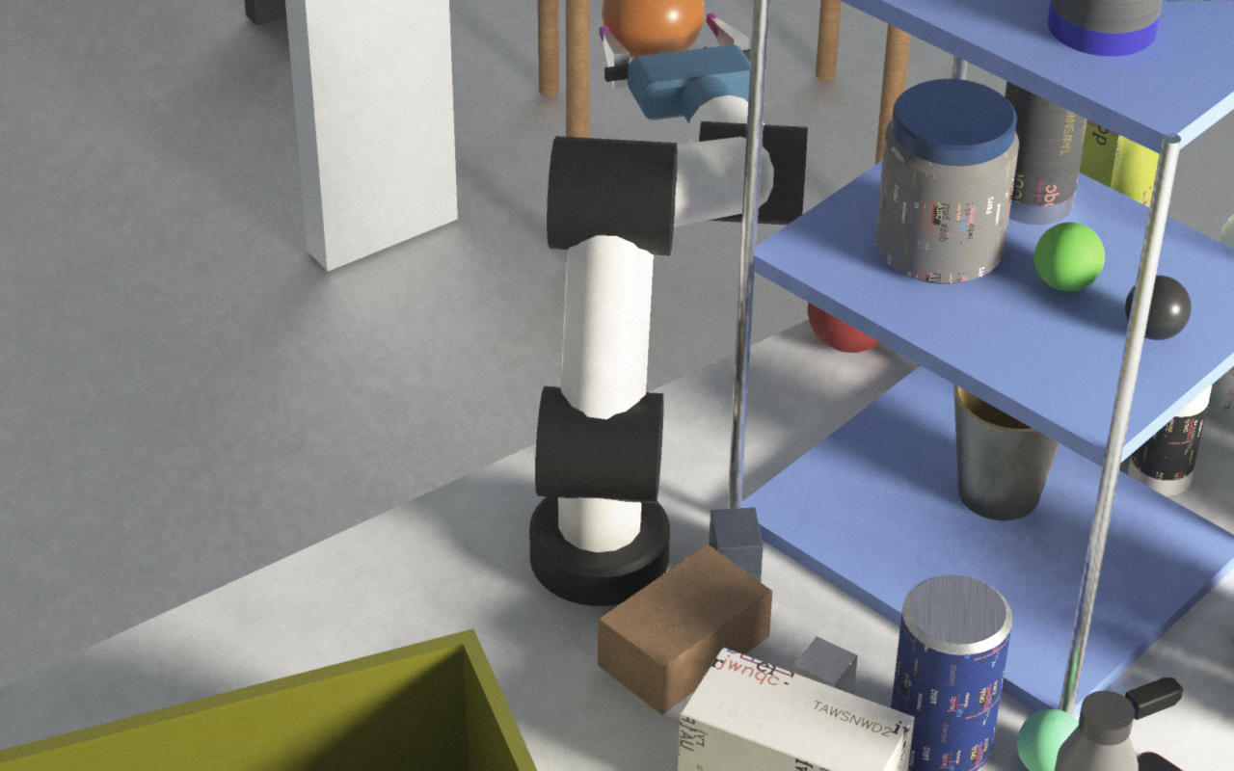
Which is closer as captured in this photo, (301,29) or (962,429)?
(962,429)

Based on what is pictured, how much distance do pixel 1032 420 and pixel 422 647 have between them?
384 millimetres

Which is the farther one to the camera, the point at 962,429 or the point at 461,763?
the point at 962,429

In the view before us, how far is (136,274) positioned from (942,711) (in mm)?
1821

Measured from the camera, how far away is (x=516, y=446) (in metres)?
2.926

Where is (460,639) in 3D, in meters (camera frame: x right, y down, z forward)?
(-0.093, 0.151, 1.520)

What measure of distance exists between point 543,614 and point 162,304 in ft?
4.987

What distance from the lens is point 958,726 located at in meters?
1.560

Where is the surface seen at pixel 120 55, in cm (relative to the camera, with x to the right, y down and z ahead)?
(-68.2, -45.4, 352.4)

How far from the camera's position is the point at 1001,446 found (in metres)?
1.701

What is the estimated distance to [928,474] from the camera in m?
1.791

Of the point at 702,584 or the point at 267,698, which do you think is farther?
the point at 702,584

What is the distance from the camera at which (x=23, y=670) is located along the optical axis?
8.720 feet

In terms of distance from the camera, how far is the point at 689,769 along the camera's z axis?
61.57 inches

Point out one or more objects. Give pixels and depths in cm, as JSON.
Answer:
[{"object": "block", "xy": [737, 538], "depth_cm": 170.7}, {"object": "jar", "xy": [947, 181], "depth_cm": 153.6}]

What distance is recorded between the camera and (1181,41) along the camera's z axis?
1.399 m

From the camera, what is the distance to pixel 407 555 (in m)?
1.744

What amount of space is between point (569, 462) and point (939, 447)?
0.311m
